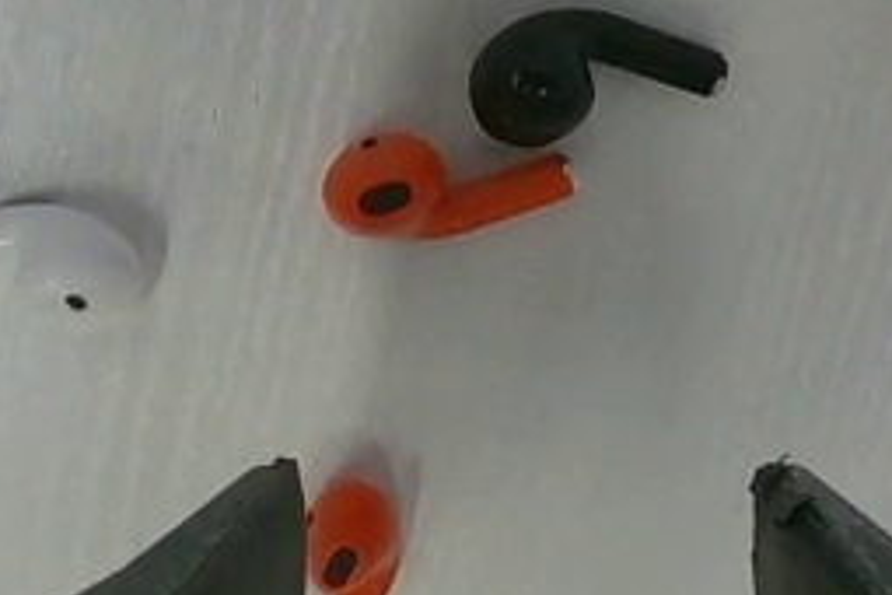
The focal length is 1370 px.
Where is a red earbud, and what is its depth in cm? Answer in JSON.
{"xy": [386, 190], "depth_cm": 16.4}
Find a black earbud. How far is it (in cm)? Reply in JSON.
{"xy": [526, 85], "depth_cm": 16.7}
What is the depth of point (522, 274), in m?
0.18
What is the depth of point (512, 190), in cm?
17.5
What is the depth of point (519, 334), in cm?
18.9
